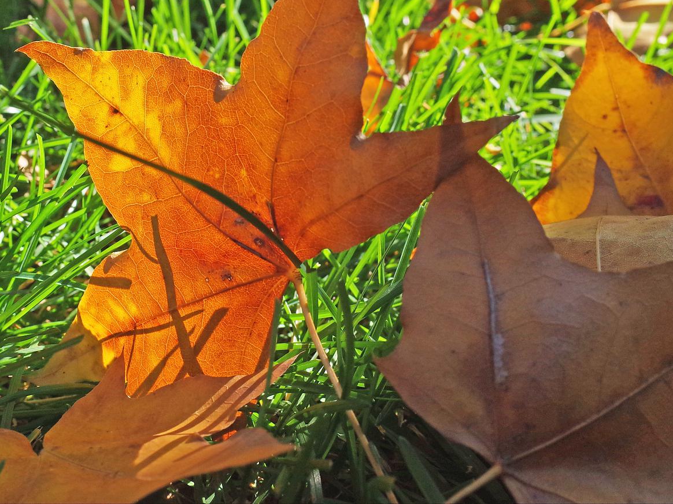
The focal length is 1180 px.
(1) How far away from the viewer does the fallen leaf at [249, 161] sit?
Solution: 29.9 cm
